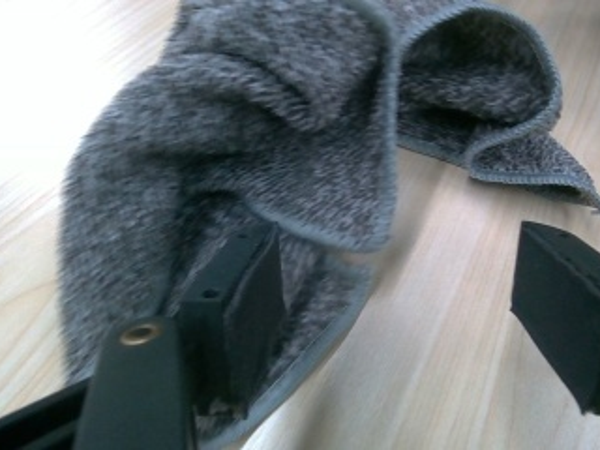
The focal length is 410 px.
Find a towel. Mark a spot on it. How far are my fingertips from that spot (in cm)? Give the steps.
Where the fingertips would meet: at (393, 252), depth ≈ 11.4 cm
Towel: at (248, 135), depth ≈ 13.2 cm
Ahead = object depth - fingertip depth = 13.2 - 11.4 = 1.8 cm
Right of the fingertips ≈ -4.5 cm
Down from the fingertips ≈ -3.6 cm
Total distance = √(ahead² + right² + down²) = √(1.8² + (-4.5)² + (-3.6)²) = 6.0 cm
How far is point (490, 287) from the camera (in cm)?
15.0
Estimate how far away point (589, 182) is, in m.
0.16
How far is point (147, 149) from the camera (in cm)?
11.4
